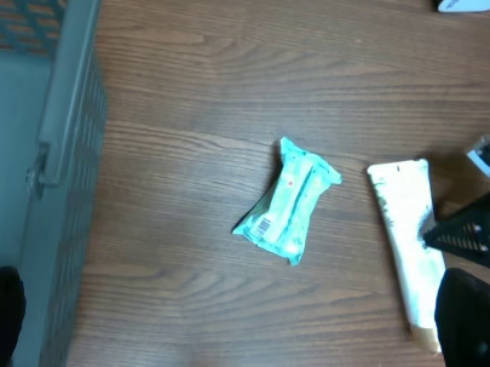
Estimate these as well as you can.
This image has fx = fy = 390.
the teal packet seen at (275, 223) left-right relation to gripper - Right
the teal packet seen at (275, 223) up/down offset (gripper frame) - Down 0.20 m
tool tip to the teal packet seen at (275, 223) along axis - 0.29 m
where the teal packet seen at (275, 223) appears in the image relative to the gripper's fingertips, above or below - Above
